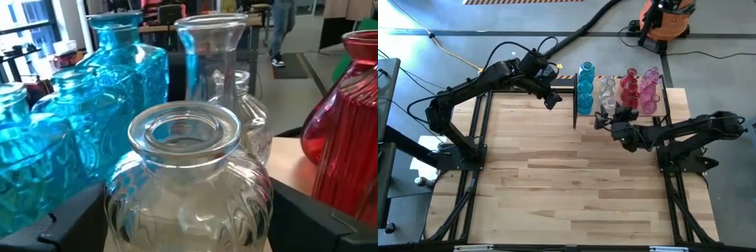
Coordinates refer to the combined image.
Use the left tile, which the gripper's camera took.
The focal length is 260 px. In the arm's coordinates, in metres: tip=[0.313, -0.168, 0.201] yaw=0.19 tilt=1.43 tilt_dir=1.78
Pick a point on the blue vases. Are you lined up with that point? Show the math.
Blue vases: at (8, 161)
Going straight down, the gripper lands at: (184, 189)
Offset right in the image ~ -0.080 m
Offset up in the image ~ 0.017 m
Image right, in the arm's axes = (cos(yaw), sin(yaw)) = (cos(0.19), sin(0.19)) = (0.982, 0.189)
Image up, in the arm's axes = (-sin(yaw), cos(yaw)) = (-0.189, 0.982)
Move = offset right * image right + offset up * image up = -0.080 * (0.982, 0.189) + 0.017 * (-0.189, 0.982) = (-0.082, 0.002) m
Goal = tip + move = (0.313, -0.168) + (-0.082, 0.002) = (0.231, -0.166) m
Length of the move = sqrt((-0.082)**2 + 0.002**2) = 0.082 m
Lined up (within 0.02 m)? 0.082 >= 0.02, so no
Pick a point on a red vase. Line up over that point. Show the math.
Red vase: at (363, 138)
Going straight down, the gripper lands at: (184, 189)
Offset right in the image ~ 0.093 m
Offset up in the image ~ 0.029 m
Image right, in the arm's axes = (cos(yaw), sin(yaw)) = (cos(0.19), sin(0.19)) = (0.982, 0.189)
Image up, in the arm's axes = (-sin(yaw), cos(yaw)) = (-0.189, 0.982)
Move = offset right * image right + offset up * image up = 0.093 * (0.982, 0.189) + 0.029 * (-0.189, 0.982) = (0.086, 0.046) m
Goal = tip + move = (0.313, -0.168) + (0.086, 0.046) = (0.399, -0.122) m
Length of the move = sqrt(0.086**2 + 0.046**2) = 0.098 m
Lined up to begin with (within 0.02 m)? 0.098 >= 0.02, so no
